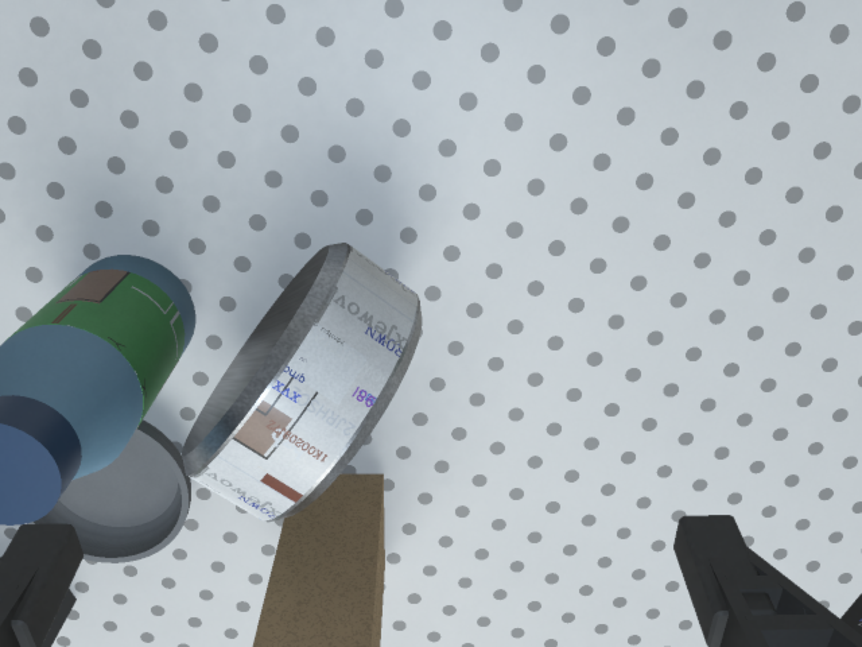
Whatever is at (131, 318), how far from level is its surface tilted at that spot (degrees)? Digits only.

90

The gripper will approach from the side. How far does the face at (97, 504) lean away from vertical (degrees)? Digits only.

90

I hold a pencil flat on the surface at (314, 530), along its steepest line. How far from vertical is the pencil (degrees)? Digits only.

0

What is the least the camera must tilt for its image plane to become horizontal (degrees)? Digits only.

24

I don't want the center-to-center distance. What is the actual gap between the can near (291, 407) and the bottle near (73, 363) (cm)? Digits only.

1.5

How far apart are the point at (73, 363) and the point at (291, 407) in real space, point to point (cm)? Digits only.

6.0

